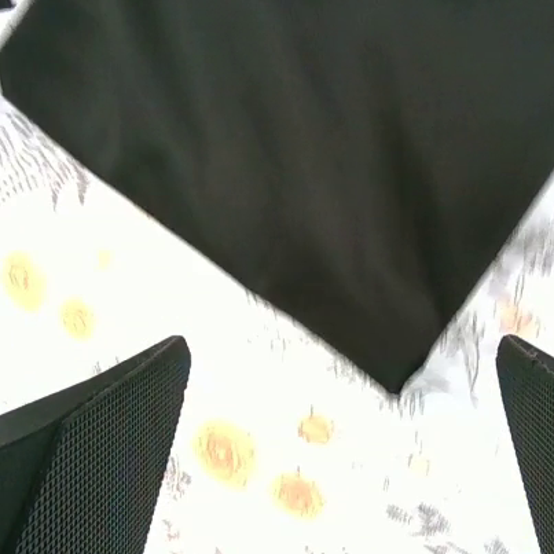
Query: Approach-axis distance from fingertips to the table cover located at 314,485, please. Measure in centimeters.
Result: Approximately 0.5 centimeters.
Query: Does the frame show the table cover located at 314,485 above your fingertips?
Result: No.
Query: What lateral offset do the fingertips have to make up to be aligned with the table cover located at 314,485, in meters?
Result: Something like 0.014 meters left.
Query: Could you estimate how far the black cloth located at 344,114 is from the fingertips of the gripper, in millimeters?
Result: The fingertips are 107 millimeters from the black cloth located at 344,114.
